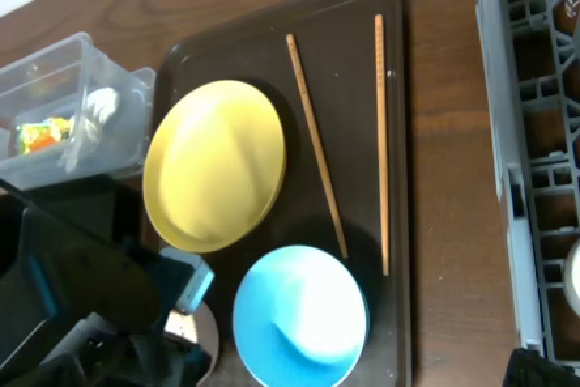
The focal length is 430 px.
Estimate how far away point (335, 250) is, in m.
0.38
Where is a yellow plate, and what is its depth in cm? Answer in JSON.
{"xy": [213, 177], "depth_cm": 45.5}
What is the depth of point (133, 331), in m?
0.22
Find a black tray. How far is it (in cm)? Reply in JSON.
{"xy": [239, 52], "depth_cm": 46.5}
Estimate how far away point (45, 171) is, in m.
0.53
